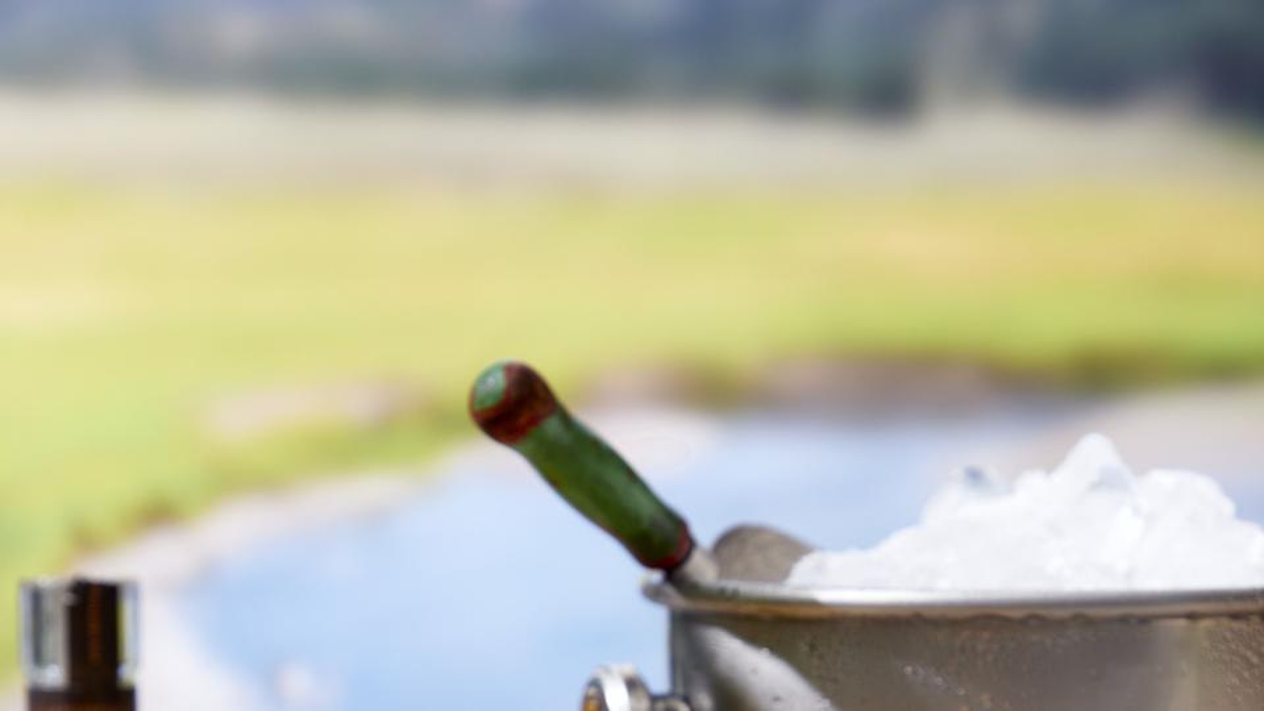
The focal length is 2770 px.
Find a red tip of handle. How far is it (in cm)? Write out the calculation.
Pixel: (510, 400)
Opposite edges: (470, 412), (551, 390)
Apparent span = √((551 − 470)² + (412 − 390)²) = 84 px
Actual span ≈ 3.4 cm
Distance from the camera = focal length × actual span ÷ apparent span = 2770 × 3.4 ÷ 84 = 112.1 cm
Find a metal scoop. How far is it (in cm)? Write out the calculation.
Pixel: (616, 485)
Opposite edges: (472, 390), (782, 579)
Apparent span = √((782 − 472)² + (579 − 390)²) = 363 px
Actual span ≈ 15.2 cm
Distance from the camera = focal length × actual span ÷ apparent span = 2770 × 15.2 ÷ 363 = 116.0 cm
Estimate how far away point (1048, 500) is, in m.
1.15
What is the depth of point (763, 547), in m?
1.18
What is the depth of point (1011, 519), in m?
1.13
